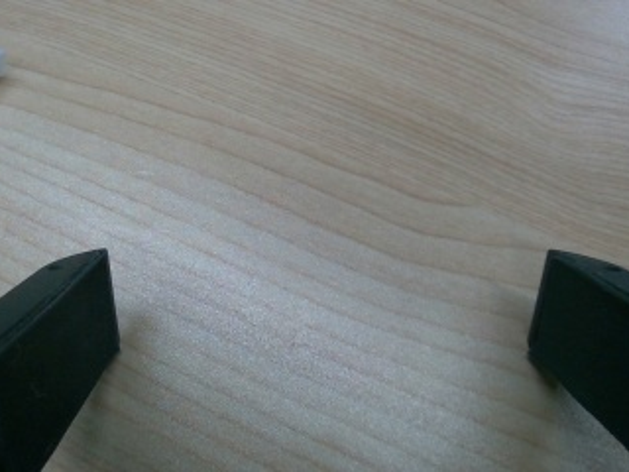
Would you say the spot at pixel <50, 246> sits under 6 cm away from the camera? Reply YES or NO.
NO.
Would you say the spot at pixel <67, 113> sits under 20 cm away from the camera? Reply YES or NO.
YES.
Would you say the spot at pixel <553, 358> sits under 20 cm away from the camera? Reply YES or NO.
YES.
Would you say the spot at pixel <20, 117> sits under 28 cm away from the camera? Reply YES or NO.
YES.
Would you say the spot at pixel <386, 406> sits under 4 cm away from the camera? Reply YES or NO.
NO.
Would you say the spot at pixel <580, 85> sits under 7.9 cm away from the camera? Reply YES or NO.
NO.
